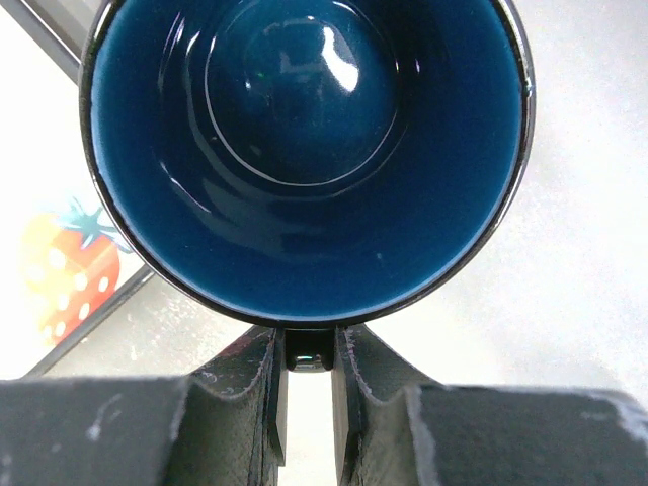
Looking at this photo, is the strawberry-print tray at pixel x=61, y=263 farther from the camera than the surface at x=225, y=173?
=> Yes.
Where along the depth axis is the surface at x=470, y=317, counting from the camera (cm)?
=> 19.9 centimetres.
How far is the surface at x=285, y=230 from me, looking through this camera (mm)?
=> 131 millimetres.
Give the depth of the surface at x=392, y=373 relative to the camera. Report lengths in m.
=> 0.077 metres.
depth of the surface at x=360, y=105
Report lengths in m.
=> 0.144 metres.
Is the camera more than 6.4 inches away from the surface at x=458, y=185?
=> No.
